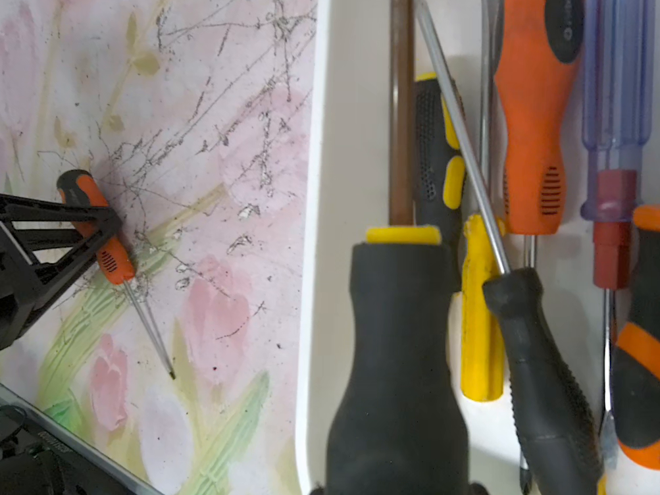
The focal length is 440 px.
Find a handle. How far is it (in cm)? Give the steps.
Location: (540, 0)
Endpoints: (495, 71), (575, 75)
Size in pixels = √((575 − 495)² + (75 − 71)²) = 80 px
Physical size ≈ 2.7 cm
Depth = focal length × physical size ÷ size in pixels = 440 × 2.7 ÷ 80 = 14.8 cm
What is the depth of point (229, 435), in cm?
27.2
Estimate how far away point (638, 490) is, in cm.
16.4
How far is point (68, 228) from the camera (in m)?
0.30
